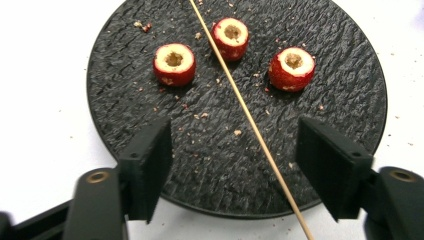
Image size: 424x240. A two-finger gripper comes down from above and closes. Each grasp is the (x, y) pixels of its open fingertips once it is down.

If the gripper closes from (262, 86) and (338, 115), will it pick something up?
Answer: No

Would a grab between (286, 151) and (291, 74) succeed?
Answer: No

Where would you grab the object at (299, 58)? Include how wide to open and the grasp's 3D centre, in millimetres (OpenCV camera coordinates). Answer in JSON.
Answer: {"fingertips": [[254, 63], [325, 86]], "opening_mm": 52, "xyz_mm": [56, -33, 158]}

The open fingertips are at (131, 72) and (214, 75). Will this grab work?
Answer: Yes

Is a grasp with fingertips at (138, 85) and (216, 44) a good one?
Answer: No

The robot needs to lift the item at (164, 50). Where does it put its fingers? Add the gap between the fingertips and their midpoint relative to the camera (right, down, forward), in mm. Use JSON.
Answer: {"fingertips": [[137, 67], [209, 69]], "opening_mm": 50, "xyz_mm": [-27, -36, 154]}

